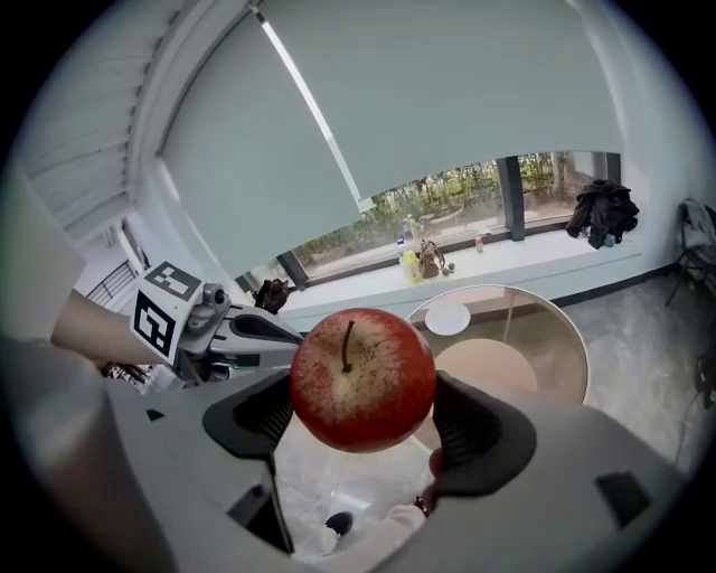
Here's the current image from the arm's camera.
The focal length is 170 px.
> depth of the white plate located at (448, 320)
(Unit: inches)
Approximately 23.2 in.
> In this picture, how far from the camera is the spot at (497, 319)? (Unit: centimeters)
Approximately 56.6 cm.
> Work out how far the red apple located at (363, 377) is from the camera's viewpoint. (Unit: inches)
Approximately 2.3 in.
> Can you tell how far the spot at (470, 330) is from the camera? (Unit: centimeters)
Approximately 55.0 cm.
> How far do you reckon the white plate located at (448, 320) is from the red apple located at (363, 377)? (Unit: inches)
Approximately 24.8 in.
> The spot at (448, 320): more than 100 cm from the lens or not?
No.
